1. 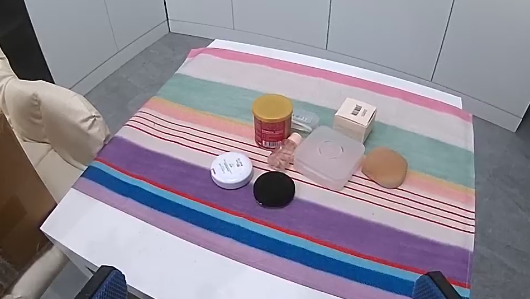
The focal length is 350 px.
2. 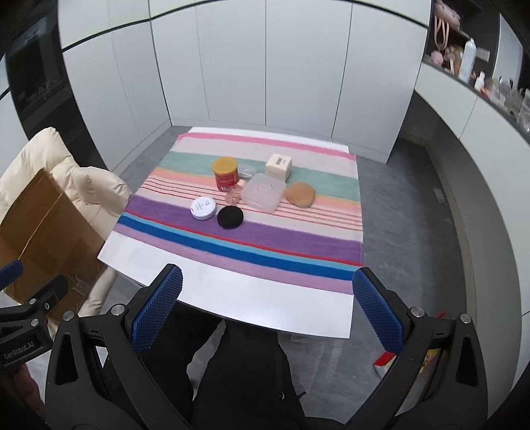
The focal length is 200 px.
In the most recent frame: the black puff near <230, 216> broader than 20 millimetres yes
